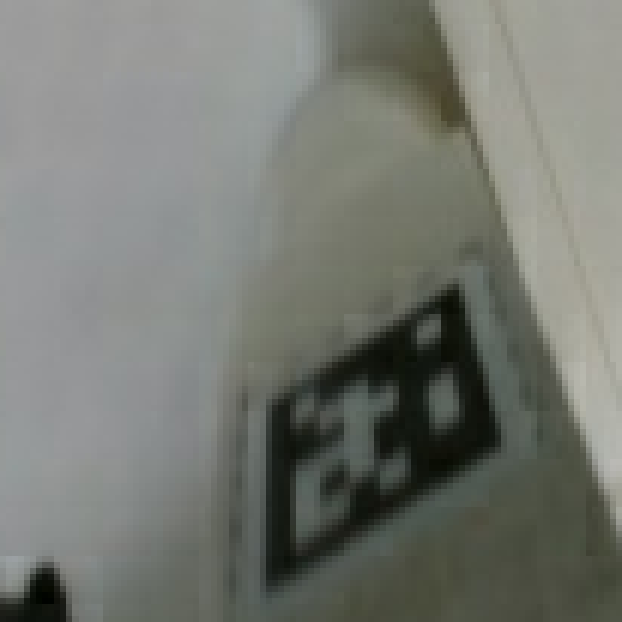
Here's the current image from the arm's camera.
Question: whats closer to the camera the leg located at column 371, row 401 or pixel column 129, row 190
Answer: The leg located at column 371, row 401

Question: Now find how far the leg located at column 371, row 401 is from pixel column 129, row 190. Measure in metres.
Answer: Approx. 0.067 metres

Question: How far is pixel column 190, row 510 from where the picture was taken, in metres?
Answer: Approx. 0.157 metres

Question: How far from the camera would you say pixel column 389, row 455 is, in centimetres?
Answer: Approx. 8.4 centimetres

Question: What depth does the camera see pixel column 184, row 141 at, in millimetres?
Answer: Approx. 144 millimetres

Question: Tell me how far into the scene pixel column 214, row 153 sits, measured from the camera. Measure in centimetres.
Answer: Approx. 14.5 centimetres

